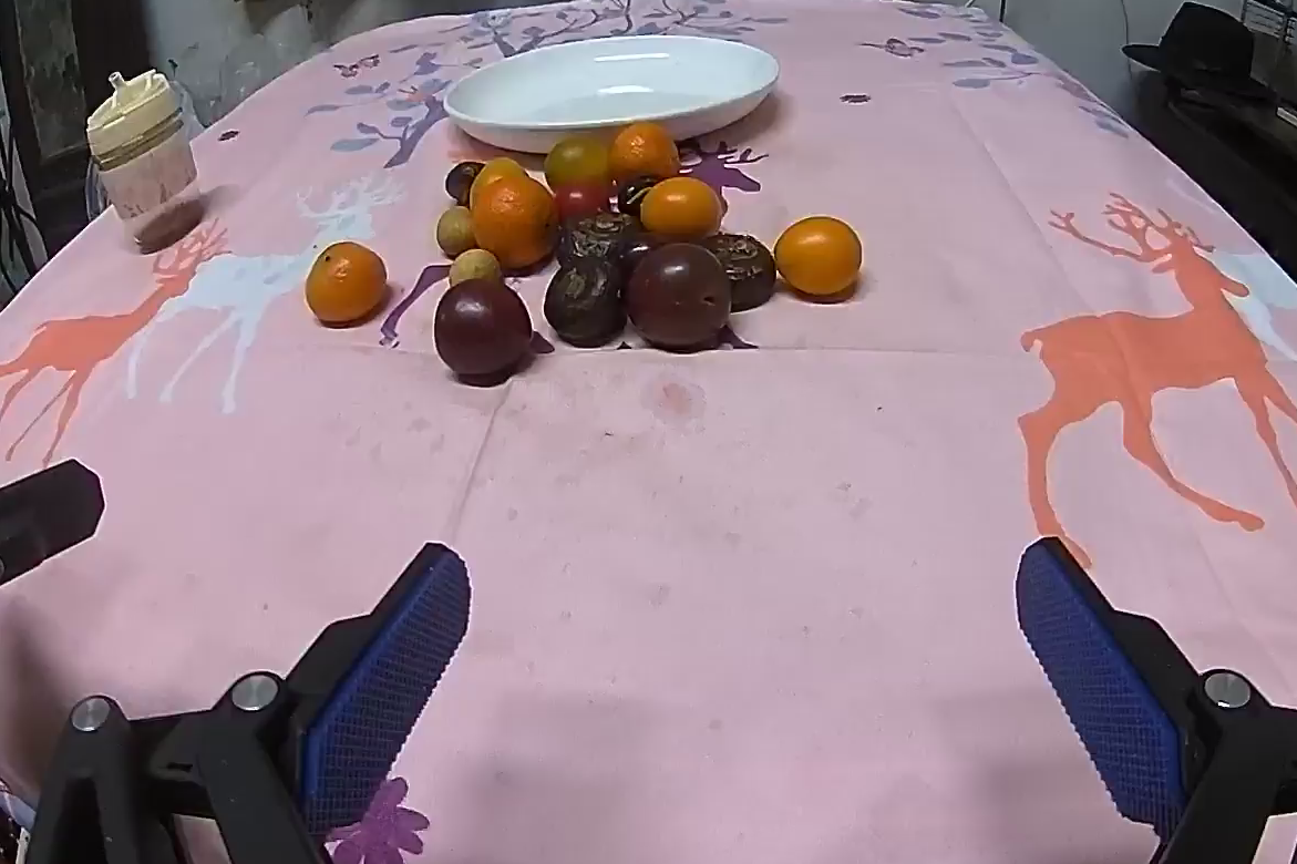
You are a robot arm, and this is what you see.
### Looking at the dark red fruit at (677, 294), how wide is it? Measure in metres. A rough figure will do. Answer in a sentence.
In reality, the dark red fruit at (677, 294) is 0.04 metres wide.

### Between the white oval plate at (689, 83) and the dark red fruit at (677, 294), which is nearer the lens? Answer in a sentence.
Between the dark red fruit at (677, 294) and the white oval plate at (689, 83), the one more in the foreground is the dark red fruit.

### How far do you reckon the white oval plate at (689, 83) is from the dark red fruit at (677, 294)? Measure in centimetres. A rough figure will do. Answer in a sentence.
Going straight from the white oval plate at (689, 83) to the dark red fruit at (677, 294) covers 35 centimetres.

